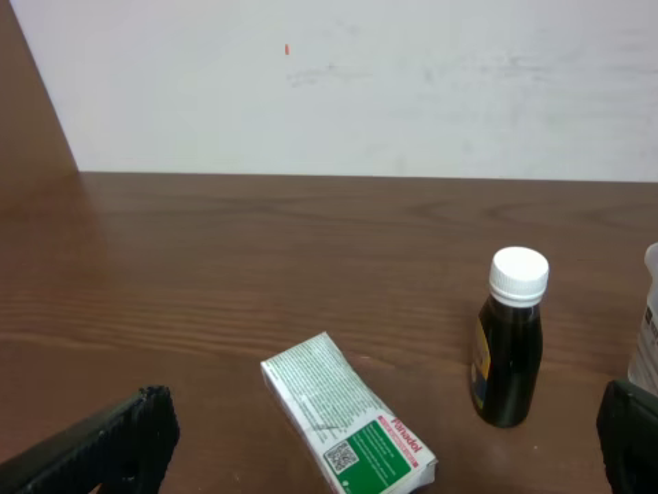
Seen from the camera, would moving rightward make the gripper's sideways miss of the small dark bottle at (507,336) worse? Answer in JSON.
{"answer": "no"}
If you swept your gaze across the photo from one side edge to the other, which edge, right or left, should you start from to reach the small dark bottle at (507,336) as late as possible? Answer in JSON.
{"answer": "left"}
